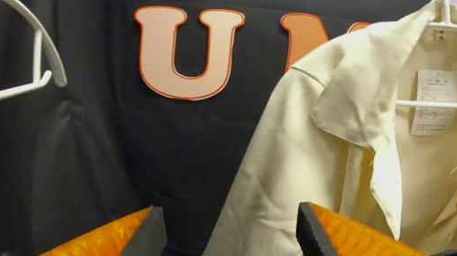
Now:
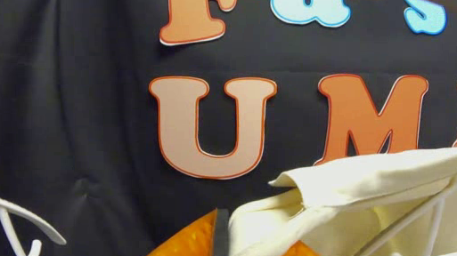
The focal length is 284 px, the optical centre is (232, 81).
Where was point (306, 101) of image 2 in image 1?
[269, 34]
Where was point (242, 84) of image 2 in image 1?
[215, 14]
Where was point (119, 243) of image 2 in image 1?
[96, 169]
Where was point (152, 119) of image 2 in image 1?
[135, 43]
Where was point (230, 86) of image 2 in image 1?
[204, 16]
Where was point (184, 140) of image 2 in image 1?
[162, 63]
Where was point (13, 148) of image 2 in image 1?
[13, 63]
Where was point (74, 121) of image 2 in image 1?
[66, 46]
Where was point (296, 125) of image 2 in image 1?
[260, 54]
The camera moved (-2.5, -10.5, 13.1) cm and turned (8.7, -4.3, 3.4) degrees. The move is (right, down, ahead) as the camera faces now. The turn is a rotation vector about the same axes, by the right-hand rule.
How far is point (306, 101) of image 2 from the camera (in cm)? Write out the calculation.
Match in image 1: (269, 34)
Lens distortion: too large to triangulate
Estimated depth: about 76.1 cm
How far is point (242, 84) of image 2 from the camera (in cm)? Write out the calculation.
Match in image 1: (215, 14)
Lens distortion: too large to triangulate
Estimated depth: about 76.3 cm
